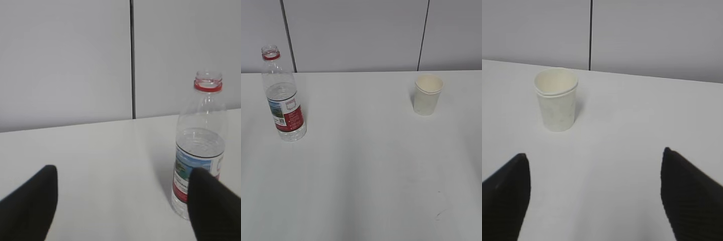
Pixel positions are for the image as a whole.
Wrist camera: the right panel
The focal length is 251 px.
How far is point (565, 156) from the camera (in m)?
0.387
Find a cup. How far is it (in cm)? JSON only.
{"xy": [557, 100], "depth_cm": 37.6}
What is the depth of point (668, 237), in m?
0.297
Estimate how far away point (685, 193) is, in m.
0.094
